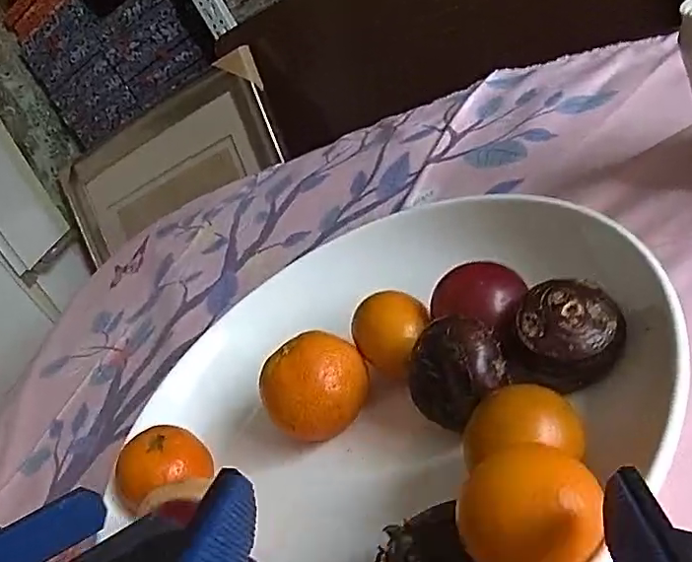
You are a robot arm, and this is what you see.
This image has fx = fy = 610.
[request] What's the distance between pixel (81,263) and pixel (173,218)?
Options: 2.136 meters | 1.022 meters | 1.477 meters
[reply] 1.022 meters
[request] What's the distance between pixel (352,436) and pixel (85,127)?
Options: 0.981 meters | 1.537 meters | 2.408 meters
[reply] 1.537 meters
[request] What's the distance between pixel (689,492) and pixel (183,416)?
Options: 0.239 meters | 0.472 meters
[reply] 0.239 meters
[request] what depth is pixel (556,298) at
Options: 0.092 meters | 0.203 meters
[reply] 0.203 meters
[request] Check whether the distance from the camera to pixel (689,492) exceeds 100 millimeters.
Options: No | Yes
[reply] Yes
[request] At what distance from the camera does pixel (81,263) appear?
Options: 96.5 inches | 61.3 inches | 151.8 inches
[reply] 61.3 inches
